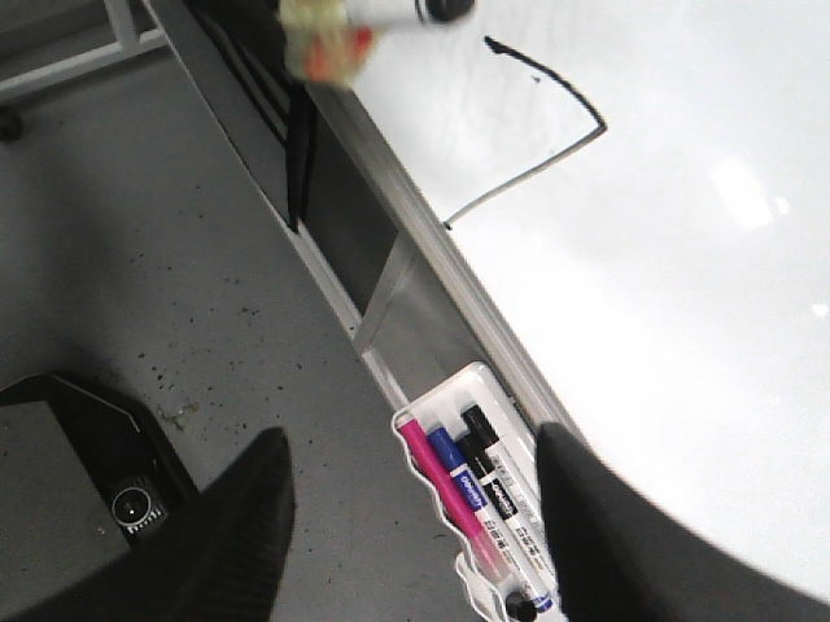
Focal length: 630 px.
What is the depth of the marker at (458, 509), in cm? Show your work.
Actual size ≈ 13.2 cm
Edge pixels: (402, 416), (501, 580)
Size in pixels = √((501 - 402)² + (580 - 416)²) = 192 px
Distance = focal length × actual size / size in pixels = 630 × 13.2 / 192 = 43.3 cm
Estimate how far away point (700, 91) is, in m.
0.266
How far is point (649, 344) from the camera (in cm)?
29.5
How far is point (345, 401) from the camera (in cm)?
113.5
